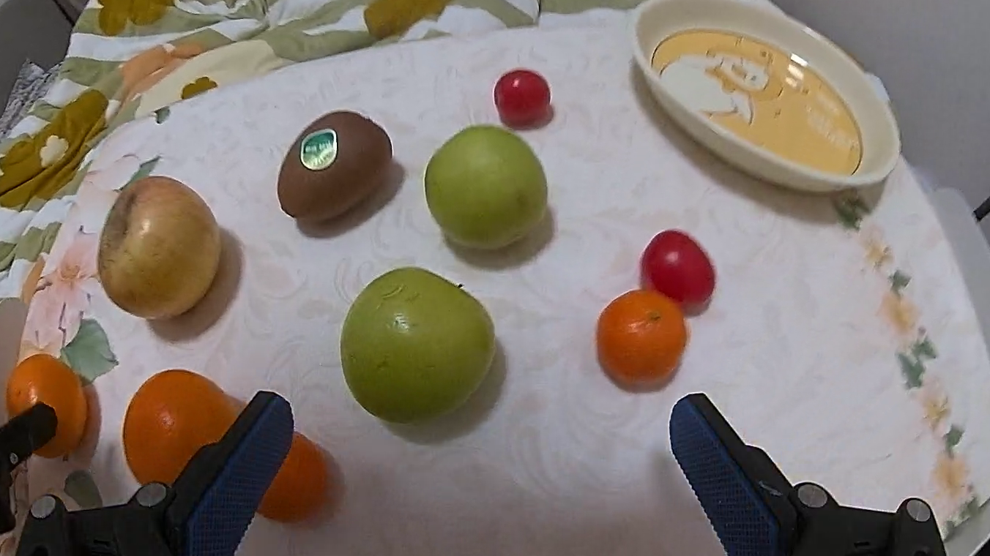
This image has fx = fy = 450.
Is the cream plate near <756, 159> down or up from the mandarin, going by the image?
up

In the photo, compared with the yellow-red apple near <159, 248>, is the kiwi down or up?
up

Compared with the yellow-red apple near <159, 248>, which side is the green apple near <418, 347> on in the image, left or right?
right

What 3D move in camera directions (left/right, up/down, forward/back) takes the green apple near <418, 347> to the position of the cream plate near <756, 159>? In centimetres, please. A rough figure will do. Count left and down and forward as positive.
-16, -8, +5

